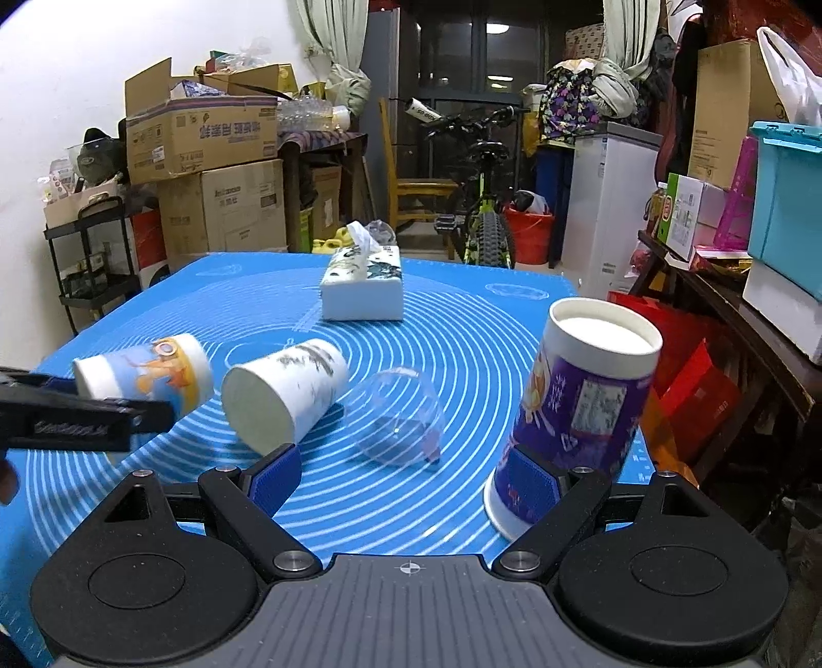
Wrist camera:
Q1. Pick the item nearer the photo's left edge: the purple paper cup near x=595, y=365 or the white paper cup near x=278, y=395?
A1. the white paper cup

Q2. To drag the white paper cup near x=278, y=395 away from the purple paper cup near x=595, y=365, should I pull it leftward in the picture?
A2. yes

